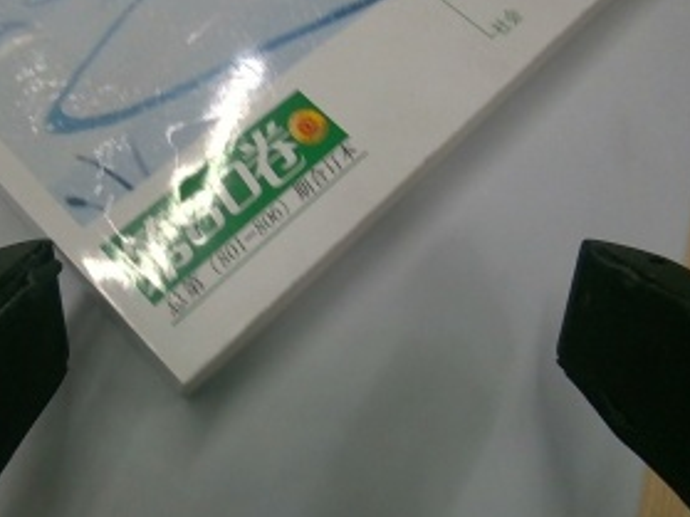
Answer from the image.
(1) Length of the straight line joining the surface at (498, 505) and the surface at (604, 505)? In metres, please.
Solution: 0.023 metres
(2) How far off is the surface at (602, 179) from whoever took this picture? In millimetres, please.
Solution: 138 millimetres
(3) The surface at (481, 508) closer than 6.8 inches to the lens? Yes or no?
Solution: yes
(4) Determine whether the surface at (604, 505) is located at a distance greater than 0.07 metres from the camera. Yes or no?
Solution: yes
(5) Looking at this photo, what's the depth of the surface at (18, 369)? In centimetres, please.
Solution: 6.9 centimetres
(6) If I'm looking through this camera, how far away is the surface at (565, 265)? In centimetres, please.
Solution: 12.7 centimetres
